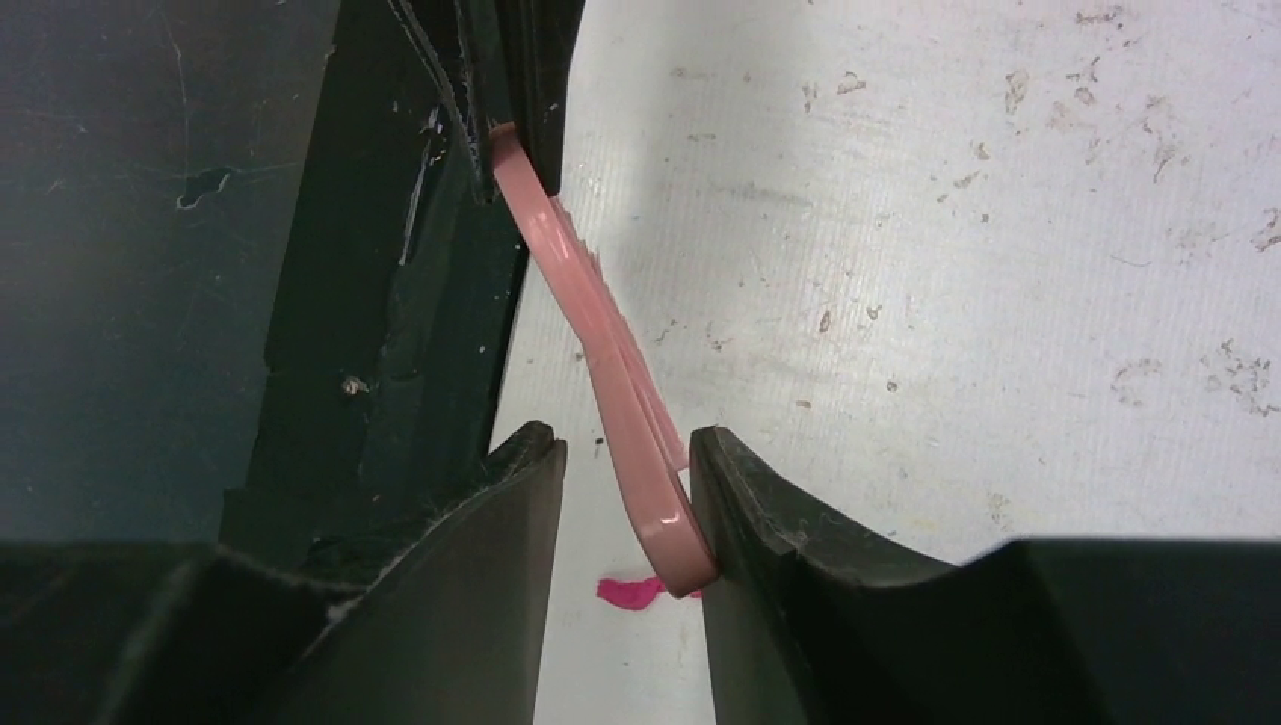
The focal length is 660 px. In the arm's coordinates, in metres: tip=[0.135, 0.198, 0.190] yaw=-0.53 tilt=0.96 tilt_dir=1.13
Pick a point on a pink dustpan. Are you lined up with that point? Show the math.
Pink dustpan: pixel (642, 438)
Spot straight below the gripper: (622, 441)
Gap right in the image ~ 0.008 m
Gap up in the image ~ 0.001 m
Image right, in the arm's axes = (cos(yaw), sin(yaw)) = (cos(-0.53), sin(-0.53)) = (0.863, -0.506)
Image up, in the arm's axes = (-sin(yaw), cos(yaw)) = (0.506, 0.863)
Move = gap right * image right + gap up * image up = 0.008 * (0.863, -0.506) + 0.001 * (0.506, 0.863) = (0.007, -0.003) m
New position = tip + move = (0.135, 0.198) + (0.007, -0.003) = (0.142, 0.195) m
Distance to move = sqrt(0.007**2 + (-0.003)**2) = 0.008 m
Lined up (within 0.02 m)? 0.008 < 0.02, so yes
